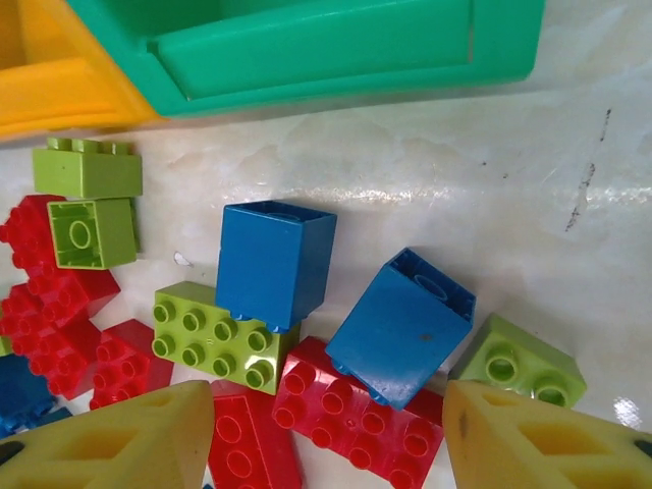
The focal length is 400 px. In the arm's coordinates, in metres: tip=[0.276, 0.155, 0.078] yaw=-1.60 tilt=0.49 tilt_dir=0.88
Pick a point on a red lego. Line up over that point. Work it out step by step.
Red lego: at (324, 404)
Spot straight below the gripper: (374, 341)
Offset right in the picture: about -0.021 m
Offset up in the picture: about -0.032 m
Picture right, in the arm's axes = (cos(yaw), sin(yaw)) = (cos(-1.60), sin(-1.60)) = (-0.029, -1.000)
Picture up, in the arm's axes = (-sin(yaw), cos(yaw)) = (1.000, -0.029)
Move = offset right * picture right + offset up * picture up = -0.021 * (-0.029, -1.000) + (-0.032) * (1.000, -0.029) = (-0.031, 0.022) m
Target = tip + move = (0.276, 0.155) + (-0.031, 0.022) = (0.245, 0.177) m
Length of the move = sqrt((-0.031)^2 + 0.022^2) = 0.038 m
Lined up before moving (within 0.02 m)? 0.038 >= 0.02, so no
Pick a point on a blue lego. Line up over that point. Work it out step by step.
Blue lego: at (413, 315)
Spot straight below the gripper: (374, 341)
Offset right in the picture: about 0.012 m
Offset up in the picture: about 0.010 m
Picture right, in the arm's axes = (cos(yaw), sin(yaw)) = (cos(-1.60), sin(-1.60)) = (-0.029, -1.000)
Picture up, in the arm's axes = (-sin(yaw), cos(yaw)) = (1.000, -0.029)
Move = offset right * picture right + offset up * picture up = 0.012 * (-0.029, -1.000) + 0.010 * (1.000, -0.029) = (0.010, -0.012) m
Target = tip + move = (0.276, 0.155) + (0.010, -0.012) = (0.286, 0.143) m
Length of the move = sqrt(0.010^2 + (-0.012)^2) = 0.016 m
Lined up before moving (within 0.02 m)? 0.016 < 0.02, so yes
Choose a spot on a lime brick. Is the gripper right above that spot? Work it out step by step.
Lime brick: at (200, 336)
Spot straight below the gripper: (374, 341)
Offset right in the picture: about -0.080 m
Offset up in the picture: about -0.014 m
Picture right, in the arm's axes = (cos(yaw), sin(yaw)) = (cos(-1.60), sin(-1.60)) = (-0.029, -1.000)
Picture up, in the arm's axes = (-sin(yaw), cos(yaw)) = (1.000, -0.029)
Move = offset right * picture right + offset up * picture up = -0.080 * (-0.029, -1.000) + (-0.014) * (1.000, -0.029) = (-0.012, 0.080) m
Target = tip + move = (0.276, 0.155) + (-0.012, 0.080) = (0.264, 0.235) m
Length of the move = sqrt((-0.012)^2 + 0.080^2) = 0.081 m
Lined up (within 0.02 m)? 0.081 >= 0.02, so no
